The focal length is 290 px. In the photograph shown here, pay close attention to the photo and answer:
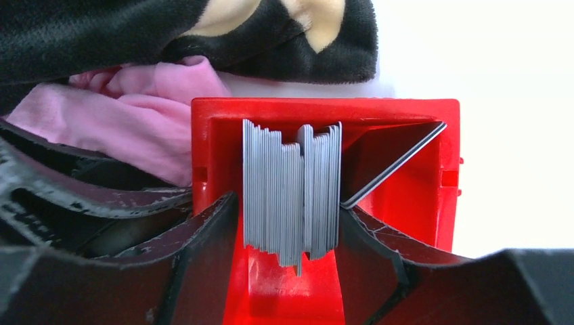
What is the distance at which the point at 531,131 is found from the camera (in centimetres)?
19.8

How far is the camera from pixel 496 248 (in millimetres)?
205

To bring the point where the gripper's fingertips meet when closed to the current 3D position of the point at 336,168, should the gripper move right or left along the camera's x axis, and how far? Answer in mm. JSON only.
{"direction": "right", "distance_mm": 23}

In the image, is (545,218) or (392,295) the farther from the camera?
(545,218)

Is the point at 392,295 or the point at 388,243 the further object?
the point at 388,243

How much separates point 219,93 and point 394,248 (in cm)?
14.0

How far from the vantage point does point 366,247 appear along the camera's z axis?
0.080m

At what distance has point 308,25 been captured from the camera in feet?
0.634

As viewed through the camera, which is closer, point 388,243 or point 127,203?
point 388,243

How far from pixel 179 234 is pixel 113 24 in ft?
0.368

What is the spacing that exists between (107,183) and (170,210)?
38 mm

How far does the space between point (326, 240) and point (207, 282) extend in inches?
2.17

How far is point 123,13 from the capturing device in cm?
13.9

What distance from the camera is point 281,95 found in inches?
8.17

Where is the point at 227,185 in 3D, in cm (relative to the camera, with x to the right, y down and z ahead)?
(-3.1, 1.1, 15.5)

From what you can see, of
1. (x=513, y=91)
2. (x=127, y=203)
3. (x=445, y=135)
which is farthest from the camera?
(x=513, y=91)

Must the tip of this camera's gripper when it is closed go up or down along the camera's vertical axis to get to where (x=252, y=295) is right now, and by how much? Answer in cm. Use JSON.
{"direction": "down", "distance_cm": 8.1}

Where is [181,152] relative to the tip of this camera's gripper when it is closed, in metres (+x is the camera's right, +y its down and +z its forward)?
(-0.055, -0.023, 0.009)

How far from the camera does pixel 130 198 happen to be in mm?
113

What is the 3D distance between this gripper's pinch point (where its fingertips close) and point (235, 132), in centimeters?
4.1

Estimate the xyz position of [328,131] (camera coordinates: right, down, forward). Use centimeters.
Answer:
(1.8, -1.4, 12.5)

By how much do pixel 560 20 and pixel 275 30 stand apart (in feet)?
0.614

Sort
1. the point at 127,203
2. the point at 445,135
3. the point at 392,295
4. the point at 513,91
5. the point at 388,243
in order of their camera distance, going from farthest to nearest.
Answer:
the point at 513,91 → the point at 445,135 → the point at 127,203 → the point at 388,243 → the point at 392,295

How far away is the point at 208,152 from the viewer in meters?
0.135

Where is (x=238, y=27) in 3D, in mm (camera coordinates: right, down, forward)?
(-29, -84, 179)

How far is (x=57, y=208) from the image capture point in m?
0.082

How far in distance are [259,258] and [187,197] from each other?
0.305 ft
